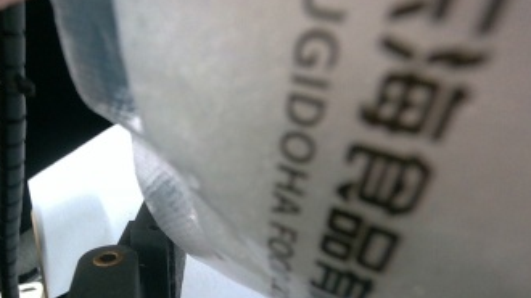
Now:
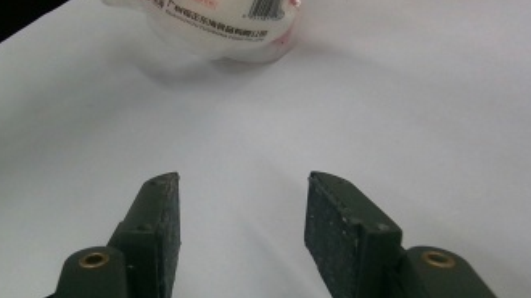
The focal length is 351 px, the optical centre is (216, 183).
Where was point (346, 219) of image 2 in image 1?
on the gripper
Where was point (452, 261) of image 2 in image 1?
on the gripper
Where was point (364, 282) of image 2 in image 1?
on the gripper
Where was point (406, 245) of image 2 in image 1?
out of view
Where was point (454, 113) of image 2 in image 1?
out of view
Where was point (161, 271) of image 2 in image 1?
on the gripper
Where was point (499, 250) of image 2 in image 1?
out of view
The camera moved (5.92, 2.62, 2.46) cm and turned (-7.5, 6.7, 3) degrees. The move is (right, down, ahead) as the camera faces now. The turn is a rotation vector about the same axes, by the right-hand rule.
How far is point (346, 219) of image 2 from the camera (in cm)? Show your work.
Same point in image 1: it moves with the camera, so can't triangulate
Depth by eye ≈ 7.9 cm
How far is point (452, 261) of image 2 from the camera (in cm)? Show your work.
Same point in image 1: it moves with the camera, so can't triangulate
Depth by eye ≈ 6.8 cm
